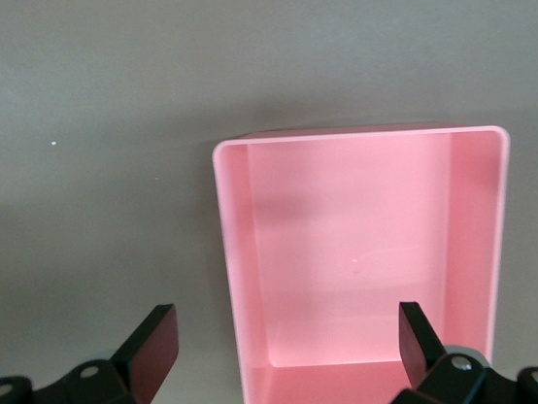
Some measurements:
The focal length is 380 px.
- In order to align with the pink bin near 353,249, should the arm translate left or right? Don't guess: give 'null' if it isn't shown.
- Right
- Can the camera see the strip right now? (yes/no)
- No
